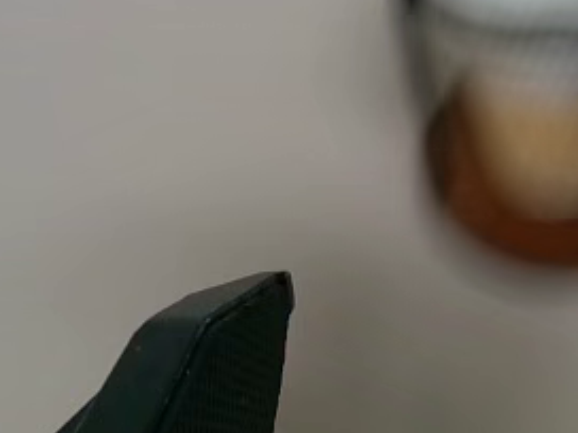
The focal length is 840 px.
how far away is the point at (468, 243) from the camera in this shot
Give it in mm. The point at (468, 243) sits about 296 mm away.
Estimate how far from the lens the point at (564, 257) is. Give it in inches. The camera is 11.2 in from the point at (564, 257).
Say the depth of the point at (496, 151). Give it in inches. 10.8 in.
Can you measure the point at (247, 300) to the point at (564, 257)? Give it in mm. About 215 mm, straight-line.
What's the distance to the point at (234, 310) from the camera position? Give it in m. Maybe 0.088 m.
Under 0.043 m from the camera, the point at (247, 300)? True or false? false
